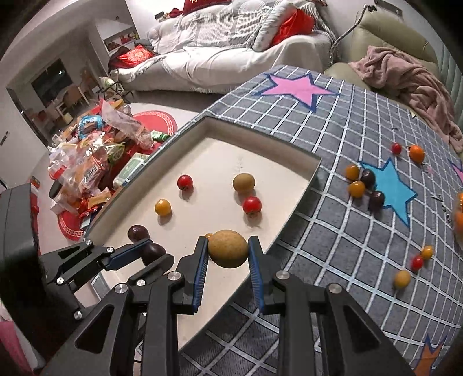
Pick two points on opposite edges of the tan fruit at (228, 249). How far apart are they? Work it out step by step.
Actual span: about 2.6 cm
Opposite edges: (225, 229), (231, 268)
Apparent span = sqrt((231 - 225)^2 + (268 - 229)^2) = 39 px
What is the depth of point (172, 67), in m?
1.182
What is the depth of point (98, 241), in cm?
22.0
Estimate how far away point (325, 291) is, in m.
0.065
